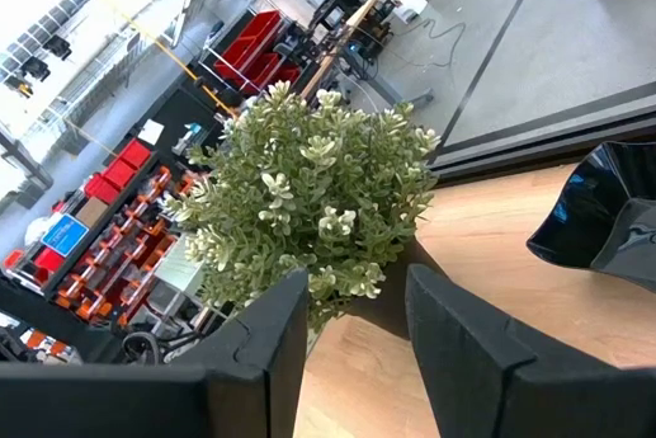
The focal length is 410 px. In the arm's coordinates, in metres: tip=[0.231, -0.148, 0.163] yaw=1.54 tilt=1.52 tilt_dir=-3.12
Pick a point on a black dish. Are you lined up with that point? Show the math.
Black dish: at (629, 227)
Going straight down, the gripper lands: below the picture
Error right in the picture: about 0.081 m
Error up in the picture: about 0.132 m
Picture right, in the arm's axes = (cos(yaw), sin(yaw)) = (cos(1.54), sin(1.54)) = (0.031, 1.000)
Picture up, in the arm's axes = (-sin(yaw), cos(yaw)) = (-1.000, 0.031)
Move = error right * picture right + error up * picture up = 0.081 * (0.031, 1.000) + 0.132 * (-1.000, 0.031) = (-0.129, 0.085) m
Target = tip + move = (0.231, -0.148) + (-0.129, 0.085) = (0.102, -0.063) m
Length of the move = sqrt((-0.129)^2 + 0.085^2) = 0.154 m
Lined up (within 0.02 m)? 0.154 >= 0.02, so no
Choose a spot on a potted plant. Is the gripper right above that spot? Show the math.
Potted plant: at (310, 201)
Going straight down, the gripper lands: below the picture
Error right in the picture: about -0.035 m
Error up in the picture: about 0.135 m
Picture right, in the arm's axes = (cos(yaw), sin(yaw)) = (cos(1.54), sin(1.54)) = (0.031, 1.000)
Picture up, in the arm's axes = (-sin(yaw), cos(yaw)) = (-1.000, 0.031)
Move = error right * picture right + error up * picture up = -0.035 * (0.031, 1.000) + 0.135 * (-1.000, 0.031) = (-0.136, -0.031) m
Target = tip + move = (0.231, -0.148) + (-0.136, -0.031) = (0.095, -0.179) m
Length of the move = sqrt((-0.136)^2 + (-0.031)^2) = 0.139 m
Lined up (within 0.02 m)? 0.139 >= 0.02, so no
